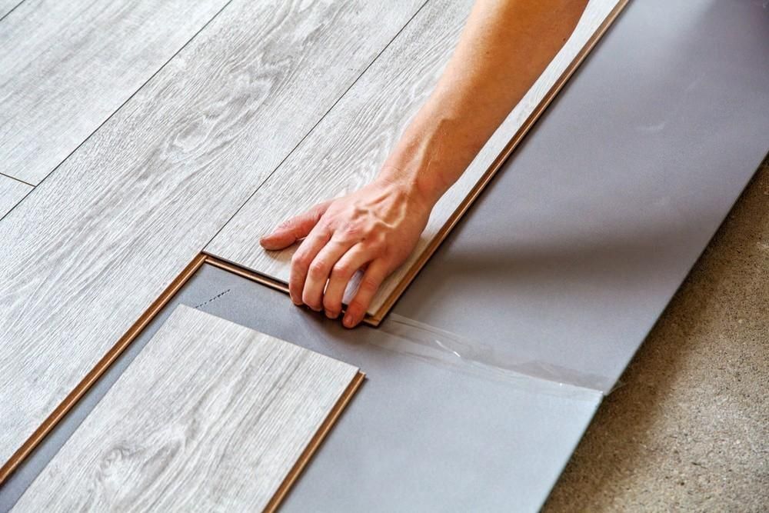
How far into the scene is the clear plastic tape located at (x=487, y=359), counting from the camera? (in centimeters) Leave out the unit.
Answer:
140.5
